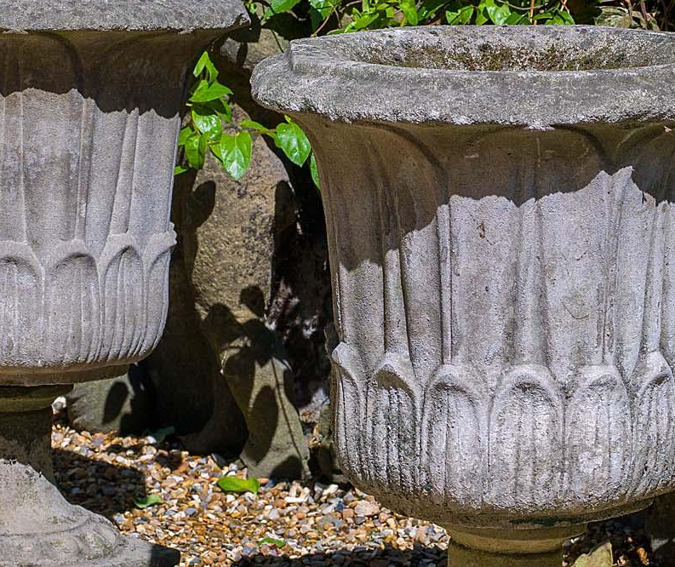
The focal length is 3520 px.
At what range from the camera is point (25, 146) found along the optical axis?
734 centimetres

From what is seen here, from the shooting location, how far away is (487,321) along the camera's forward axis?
18.9 feet

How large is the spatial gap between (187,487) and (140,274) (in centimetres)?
207

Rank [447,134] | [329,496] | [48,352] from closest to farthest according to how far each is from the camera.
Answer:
[447,134] < [48,352] < [329,496]

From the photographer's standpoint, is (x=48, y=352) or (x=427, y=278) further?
(x=48, y=352)

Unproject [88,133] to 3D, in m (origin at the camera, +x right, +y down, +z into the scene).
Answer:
(-0.52, -0.32, 7.41)

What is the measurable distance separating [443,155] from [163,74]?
2.04m

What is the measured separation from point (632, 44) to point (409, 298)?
96 cm

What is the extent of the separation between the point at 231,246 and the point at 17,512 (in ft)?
6.57

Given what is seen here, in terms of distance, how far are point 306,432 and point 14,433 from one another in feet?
7.05

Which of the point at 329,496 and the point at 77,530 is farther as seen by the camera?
the point at 329,496

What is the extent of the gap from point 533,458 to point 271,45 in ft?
13.0

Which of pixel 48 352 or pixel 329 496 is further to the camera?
pixel 329 496

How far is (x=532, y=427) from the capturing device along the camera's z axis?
5789 mm

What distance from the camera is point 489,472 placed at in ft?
19.1

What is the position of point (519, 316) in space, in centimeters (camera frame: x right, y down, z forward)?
(30, 5, 573)

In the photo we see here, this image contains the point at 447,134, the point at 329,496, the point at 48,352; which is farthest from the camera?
the point at 329,496

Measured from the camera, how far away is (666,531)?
27.8ft

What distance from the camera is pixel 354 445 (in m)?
6.19

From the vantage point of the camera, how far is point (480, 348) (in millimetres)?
5779

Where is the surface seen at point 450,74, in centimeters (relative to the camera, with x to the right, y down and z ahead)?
(18, -33, 553)

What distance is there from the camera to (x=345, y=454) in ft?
20.5

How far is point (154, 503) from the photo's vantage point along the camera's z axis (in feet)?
31.1
